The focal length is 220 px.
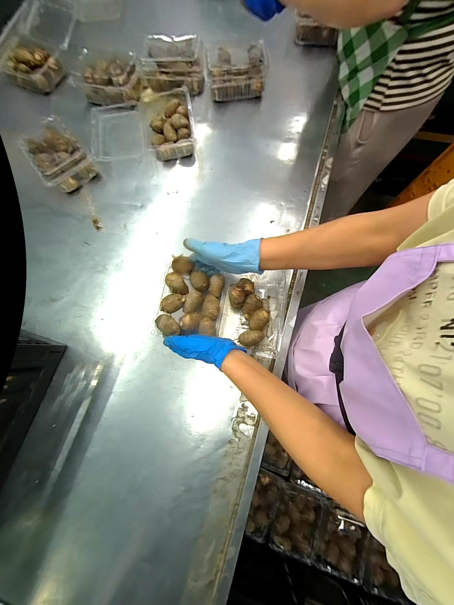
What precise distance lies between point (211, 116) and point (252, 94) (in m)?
0.13

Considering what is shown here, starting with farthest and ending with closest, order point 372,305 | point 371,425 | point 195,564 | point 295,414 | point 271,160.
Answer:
point 271,160 > point 195,564 > point 295,414 > point 372,305 > point 371,425

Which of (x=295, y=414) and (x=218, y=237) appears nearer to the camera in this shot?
(x=295, y=414)

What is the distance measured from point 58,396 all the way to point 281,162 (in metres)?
0.78

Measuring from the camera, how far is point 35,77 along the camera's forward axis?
2.044ft

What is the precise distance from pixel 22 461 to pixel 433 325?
27.94 inches

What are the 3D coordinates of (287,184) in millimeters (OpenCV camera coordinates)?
(158, -308, 582)

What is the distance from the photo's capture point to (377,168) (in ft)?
2.22

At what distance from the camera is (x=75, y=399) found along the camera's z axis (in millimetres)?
478

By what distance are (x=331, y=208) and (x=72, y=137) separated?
32.57 inches

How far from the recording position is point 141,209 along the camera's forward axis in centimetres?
57.6

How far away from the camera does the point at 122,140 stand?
0.61m

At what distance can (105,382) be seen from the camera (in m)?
0.48

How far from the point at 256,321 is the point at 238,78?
24.75 inches

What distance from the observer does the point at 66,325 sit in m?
0.51

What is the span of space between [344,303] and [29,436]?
2.194 feet

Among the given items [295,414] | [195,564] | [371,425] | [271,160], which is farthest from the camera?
[271,160]

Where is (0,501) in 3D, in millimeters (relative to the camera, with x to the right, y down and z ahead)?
(-435, 384, 429)

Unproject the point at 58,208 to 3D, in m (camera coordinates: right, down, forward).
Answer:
(-0.439, -0.246, 0.581)

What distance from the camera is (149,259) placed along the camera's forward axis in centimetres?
53.6

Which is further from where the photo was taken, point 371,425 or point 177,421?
point 177,421

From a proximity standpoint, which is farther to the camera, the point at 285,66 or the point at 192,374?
the point at 285,66

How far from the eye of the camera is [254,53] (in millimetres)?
591
